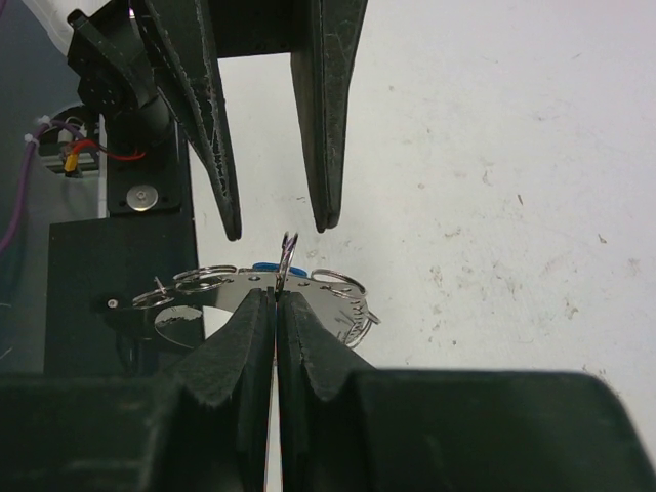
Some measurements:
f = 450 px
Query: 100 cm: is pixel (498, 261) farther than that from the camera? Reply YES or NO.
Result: NO
